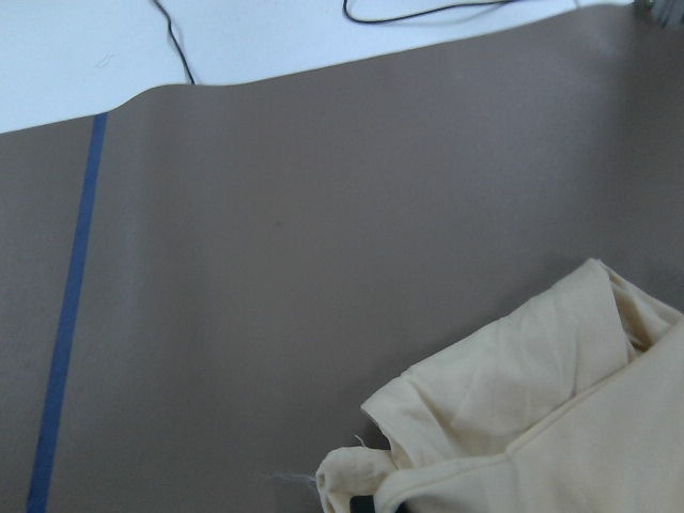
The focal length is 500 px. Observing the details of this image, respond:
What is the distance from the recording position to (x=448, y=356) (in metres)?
0.220

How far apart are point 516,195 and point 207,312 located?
0.179 m

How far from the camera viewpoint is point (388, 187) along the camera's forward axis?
28.6 centimetres

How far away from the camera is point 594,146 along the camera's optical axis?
280 mm

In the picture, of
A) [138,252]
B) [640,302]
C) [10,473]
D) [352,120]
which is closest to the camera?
[640,302]

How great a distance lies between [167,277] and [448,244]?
156 mm

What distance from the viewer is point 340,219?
28.1 cm

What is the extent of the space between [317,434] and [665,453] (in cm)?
14.3

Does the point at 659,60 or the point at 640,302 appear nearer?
the point at 640,302

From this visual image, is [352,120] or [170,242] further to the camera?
[352,120]

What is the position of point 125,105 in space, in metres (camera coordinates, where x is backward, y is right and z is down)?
(-0.349, -0.152, -0.108)

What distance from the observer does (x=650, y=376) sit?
20.4cm

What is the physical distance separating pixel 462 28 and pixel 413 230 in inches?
12.38

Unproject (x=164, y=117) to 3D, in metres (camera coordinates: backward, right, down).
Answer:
(-0.338, -0.121, -0.097)

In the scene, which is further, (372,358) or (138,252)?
(138,252)

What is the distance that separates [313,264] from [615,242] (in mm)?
155

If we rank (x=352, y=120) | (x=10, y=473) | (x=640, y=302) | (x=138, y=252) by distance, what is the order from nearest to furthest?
(x=640, y=302), (x=10, y=473), (x=138, y=252), (x=352, y=120)

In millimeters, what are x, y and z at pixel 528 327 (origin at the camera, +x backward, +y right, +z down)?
(-218, 82, 30)

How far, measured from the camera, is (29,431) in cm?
24.7

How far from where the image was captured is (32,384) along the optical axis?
0.849 ft

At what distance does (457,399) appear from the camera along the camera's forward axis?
0.208 metres

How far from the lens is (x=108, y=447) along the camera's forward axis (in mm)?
238

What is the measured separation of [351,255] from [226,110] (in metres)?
0.142
